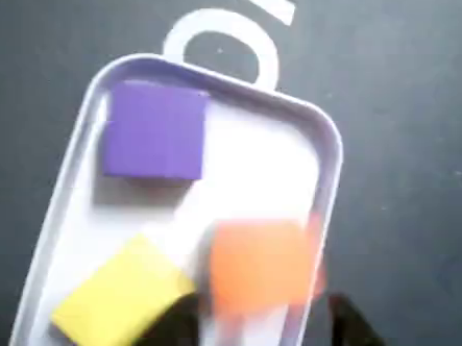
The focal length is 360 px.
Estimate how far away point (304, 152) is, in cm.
11.9
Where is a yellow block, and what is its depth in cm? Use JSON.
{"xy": [116, 310], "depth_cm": 9.6}
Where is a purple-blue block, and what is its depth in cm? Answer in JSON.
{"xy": [154, 130], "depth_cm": 8.8}
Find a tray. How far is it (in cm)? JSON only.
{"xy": [249, 154], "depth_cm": 11.3}
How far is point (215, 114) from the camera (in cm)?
10.9
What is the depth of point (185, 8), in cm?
10.6
